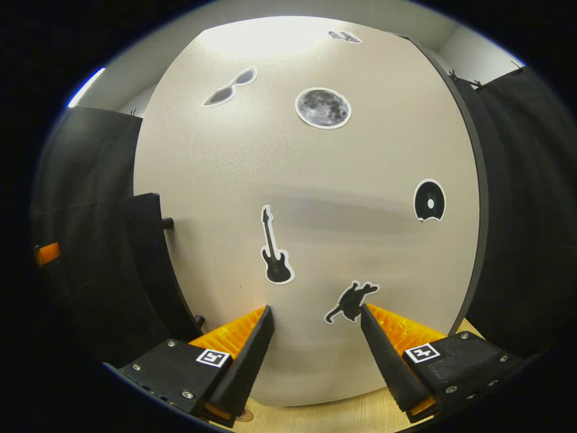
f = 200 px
distance camera point column 357, row 308
[mm] Answer in JSON.
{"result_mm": 147}
How much distance separates the camera from the vinyl record at column 428, row 201? [mm] Answer in JSON.
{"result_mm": 151}
Give an estimate of the distance between the guitar at column 270, row 251 and the moon at column 323, row 108. [mm] Answer in JSON.
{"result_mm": 145}
is the moon at column 323, row 108 further away than 60 millimetres from cam
Answer in JSON.
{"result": true}
i need the depth for the guitar at column 270, row 251
[mm] Answer in JSON.
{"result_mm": 142}
Report the depth value at the cat sticker at column 351, row 302. [mm] Answer in JSON.
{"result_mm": 146}
Compute the norm of the vector from the vinyl record at column 428, row 201 to point column 404, row 213. [mm] Answer in JSON.
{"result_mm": 36}
What's the depth to point column 229, row 260? [mm] Answer in JSON.
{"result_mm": 140}
